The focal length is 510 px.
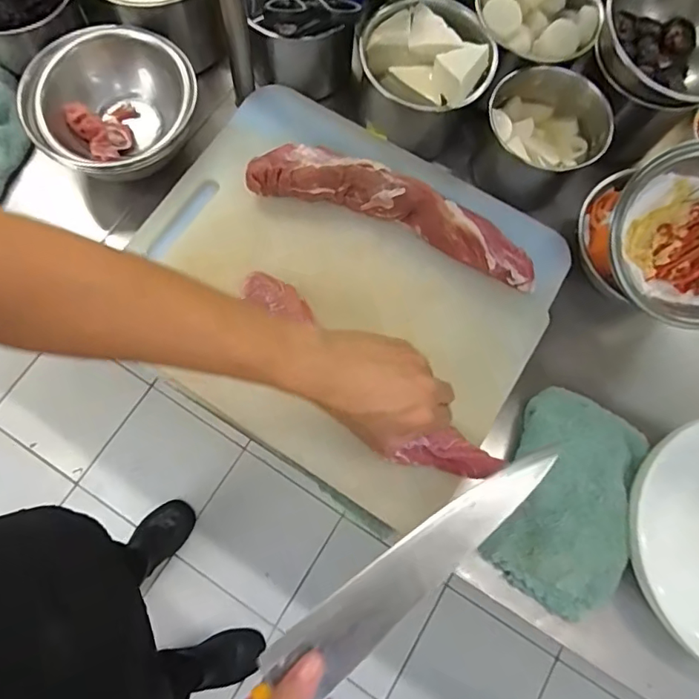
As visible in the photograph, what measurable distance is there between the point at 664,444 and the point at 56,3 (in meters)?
0.754

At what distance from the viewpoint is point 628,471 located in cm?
48.8

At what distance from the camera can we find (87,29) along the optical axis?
520 mm

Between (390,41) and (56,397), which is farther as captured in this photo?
(56,397)

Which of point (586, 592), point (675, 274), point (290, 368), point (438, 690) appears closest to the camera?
point (290, 368)

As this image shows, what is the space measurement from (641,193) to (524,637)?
3.747ft

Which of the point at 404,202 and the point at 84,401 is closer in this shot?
the point at 404,202

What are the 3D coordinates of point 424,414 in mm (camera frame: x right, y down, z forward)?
(53, 47, 368)

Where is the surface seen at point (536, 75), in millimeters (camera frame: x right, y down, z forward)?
(187, -276, 528)

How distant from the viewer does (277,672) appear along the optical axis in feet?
1.221

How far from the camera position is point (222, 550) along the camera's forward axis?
4.116 feet

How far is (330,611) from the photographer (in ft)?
1.270

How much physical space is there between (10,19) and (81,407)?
1026 mm

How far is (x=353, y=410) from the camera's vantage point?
0.362 m

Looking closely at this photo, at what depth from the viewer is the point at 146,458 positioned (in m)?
1.318

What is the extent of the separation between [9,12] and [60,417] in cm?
104.9

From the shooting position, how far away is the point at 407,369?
373 mm

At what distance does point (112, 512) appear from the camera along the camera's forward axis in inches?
49.82

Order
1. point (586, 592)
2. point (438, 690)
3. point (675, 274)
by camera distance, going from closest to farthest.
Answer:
point (586, 592) < point (675, 274) < point (438, 690)

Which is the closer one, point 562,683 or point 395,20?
point 395,20

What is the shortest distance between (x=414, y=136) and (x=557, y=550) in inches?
17.05

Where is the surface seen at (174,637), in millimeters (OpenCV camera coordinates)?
(-420, 687, 1195)

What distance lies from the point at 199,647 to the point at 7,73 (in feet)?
3.933
